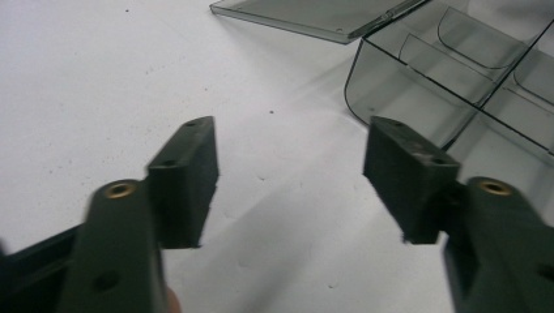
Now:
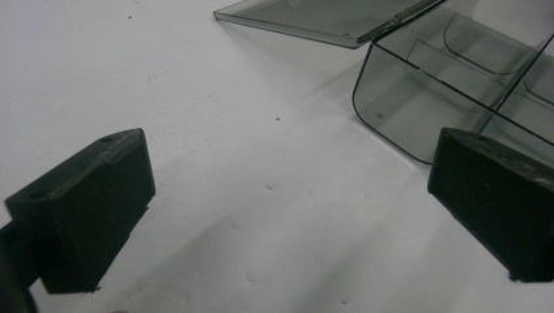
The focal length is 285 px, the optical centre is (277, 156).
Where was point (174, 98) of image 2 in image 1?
[171, 91]
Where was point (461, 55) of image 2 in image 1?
[455, 49]
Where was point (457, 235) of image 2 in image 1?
hidden
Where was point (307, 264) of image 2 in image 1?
[297, 250]
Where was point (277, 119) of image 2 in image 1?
[271, 112]
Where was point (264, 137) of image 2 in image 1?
[258, 130]
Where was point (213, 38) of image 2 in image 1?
[209, 32]
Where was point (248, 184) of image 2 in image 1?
[242, 175]
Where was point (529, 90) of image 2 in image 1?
[520, 85]
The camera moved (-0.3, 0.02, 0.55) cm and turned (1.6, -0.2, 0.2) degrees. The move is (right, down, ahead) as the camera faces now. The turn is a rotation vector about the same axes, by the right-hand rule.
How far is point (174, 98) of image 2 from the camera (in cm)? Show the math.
In image 1: (171, 91)
Lens distortion: small
With the camera's turn undone = (171, 91) rotated by (-1.6, 0.2, -0.2) degrees = (173, 100)
Shift in y = 100 − 98 = 2 px, too small to triangulate
Estimated depth ≈ 15.6 cm
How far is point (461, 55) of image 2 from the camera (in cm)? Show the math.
In image 1: (455, 49)
Lens distortion: small
With the camera's turn undone = (455, 49) rotated by (-1.6, 0.2, -0.2) degrees = (454, 57)
Shift in x = 454 − 461 = -7 px, too small to triangulate
Estimated depth ≈ 21.9 cm
